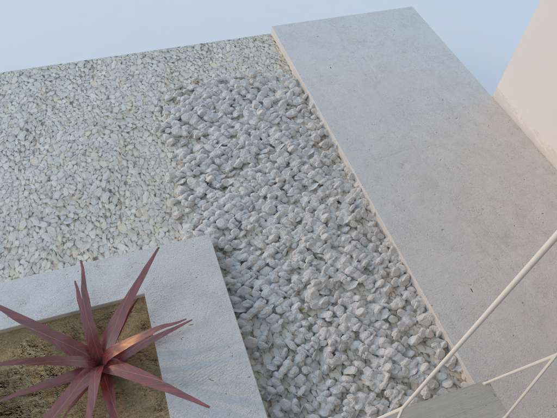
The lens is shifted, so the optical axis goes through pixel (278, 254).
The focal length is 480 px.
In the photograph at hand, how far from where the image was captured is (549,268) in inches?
88.2

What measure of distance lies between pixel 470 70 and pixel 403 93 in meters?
1.76

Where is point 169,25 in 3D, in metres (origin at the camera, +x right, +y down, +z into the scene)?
(-1.00, -2.11, 4.42)

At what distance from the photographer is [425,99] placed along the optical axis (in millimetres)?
2892

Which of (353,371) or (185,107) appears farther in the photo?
(185,107)

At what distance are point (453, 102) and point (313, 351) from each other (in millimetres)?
1848

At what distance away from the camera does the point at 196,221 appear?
2348mm

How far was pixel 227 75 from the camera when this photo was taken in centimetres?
299

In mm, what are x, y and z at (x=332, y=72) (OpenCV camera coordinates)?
(338, -1134, 2998)

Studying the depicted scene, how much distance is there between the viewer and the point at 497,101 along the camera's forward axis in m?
2.91

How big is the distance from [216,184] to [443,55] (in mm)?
1826

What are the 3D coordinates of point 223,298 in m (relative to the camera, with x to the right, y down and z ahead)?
(-0.23, 0.18, 2.00)

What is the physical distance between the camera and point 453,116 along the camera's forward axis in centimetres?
282

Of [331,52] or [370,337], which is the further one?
[331,52]

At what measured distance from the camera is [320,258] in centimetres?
227

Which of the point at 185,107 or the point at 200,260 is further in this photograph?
the point at 185,107

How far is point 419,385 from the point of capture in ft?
6.39

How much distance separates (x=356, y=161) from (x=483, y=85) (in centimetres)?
229

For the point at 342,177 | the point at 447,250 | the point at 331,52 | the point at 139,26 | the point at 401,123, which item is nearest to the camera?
the point at 447,250

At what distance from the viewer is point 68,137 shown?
8.65 feet

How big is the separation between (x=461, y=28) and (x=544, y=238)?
3.15 metres

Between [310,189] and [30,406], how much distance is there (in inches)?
62.2

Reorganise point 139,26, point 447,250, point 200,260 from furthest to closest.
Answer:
point 139,26 → point 447,250 → point 200,260
